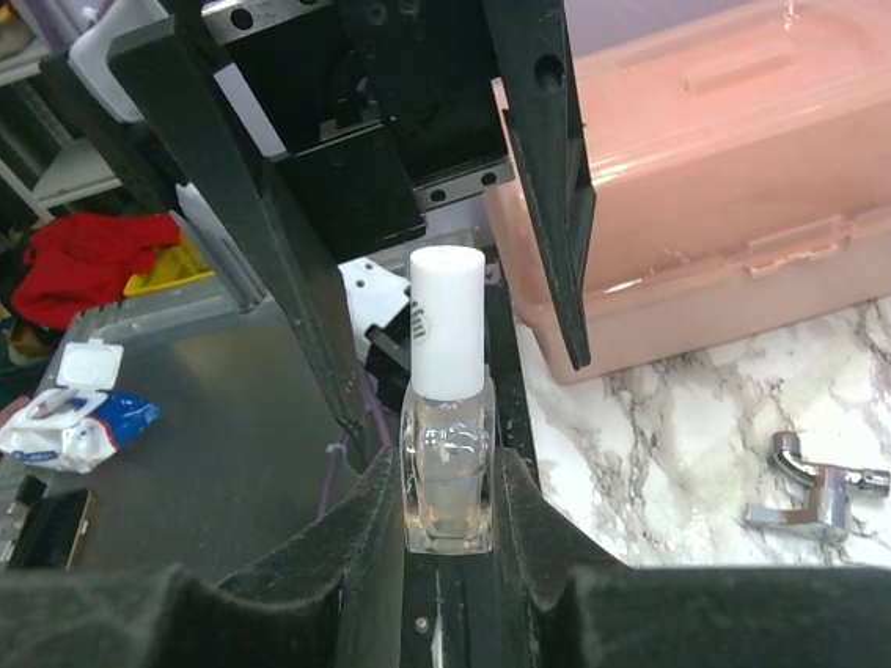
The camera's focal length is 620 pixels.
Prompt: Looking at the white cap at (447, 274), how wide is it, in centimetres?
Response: Something like 1.5 cm.

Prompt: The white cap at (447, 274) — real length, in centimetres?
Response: It's 3.2 cm long.

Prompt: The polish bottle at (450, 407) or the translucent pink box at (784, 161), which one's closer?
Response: The polish bottle.

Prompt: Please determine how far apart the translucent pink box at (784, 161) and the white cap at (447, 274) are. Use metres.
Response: Straight line: 0.400 m.

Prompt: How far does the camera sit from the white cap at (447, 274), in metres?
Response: 0.121 m from the camera.

